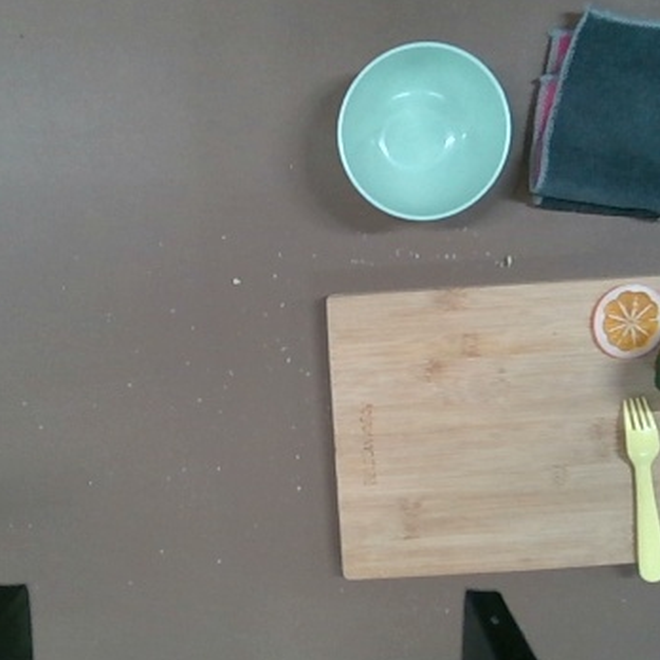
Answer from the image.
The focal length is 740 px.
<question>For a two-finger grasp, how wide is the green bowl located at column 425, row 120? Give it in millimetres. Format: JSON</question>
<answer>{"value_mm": 120}</answer>
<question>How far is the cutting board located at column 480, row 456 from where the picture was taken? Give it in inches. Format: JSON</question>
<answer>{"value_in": 23.2}</answer>
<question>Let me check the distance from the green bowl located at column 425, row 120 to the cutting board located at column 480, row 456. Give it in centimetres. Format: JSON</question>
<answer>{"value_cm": 26.5}</answer>
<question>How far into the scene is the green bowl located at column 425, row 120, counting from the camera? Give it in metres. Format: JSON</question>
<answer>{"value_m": 0.544}</answer>
